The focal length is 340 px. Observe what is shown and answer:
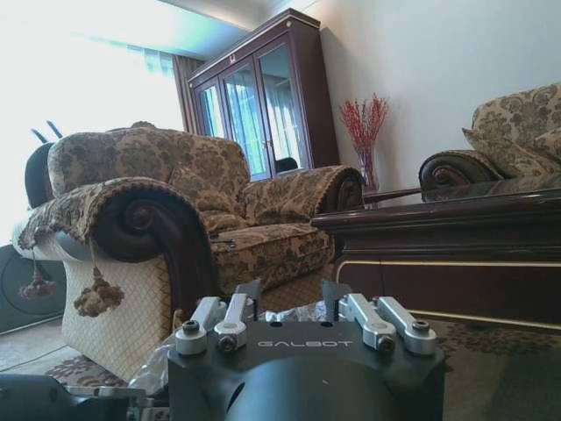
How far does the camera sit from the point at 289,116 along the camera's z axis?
282.4 cm

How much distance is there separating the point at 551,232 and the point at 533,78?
81.91 inches

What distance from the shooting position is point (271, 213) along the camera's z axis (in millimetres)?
1537

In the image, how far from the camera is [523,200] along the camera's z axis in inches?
17.68

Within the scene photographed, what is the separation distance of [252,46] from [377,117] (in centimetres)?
124.7

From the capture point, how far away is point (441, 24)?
227.7 centimetres

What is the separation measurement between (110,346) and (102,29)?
2899 mm

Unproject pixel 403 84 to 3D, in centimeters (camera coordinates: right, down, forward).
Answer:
(93.7, -94.6, 249.8)

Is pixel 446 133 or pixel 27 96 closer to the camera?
pixel 446 133

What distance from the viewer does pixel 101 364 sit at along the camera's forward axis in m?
1.132

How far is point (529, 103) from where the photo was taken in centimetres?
179.2

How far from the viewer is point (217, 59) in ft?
10.417

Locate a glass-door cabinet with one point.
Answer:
(255, 115)

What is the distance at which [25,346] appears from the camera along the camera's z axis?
1.706m

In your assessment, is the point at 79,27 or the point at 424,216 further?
the point at 79,27

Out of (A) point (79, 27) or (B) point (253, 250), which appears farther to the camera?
(A) point (79, 27)

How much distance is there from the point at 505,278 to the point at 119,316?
996 mm

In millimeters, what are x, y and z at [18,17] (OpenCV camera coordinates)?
(-1968, -1505, 2604)
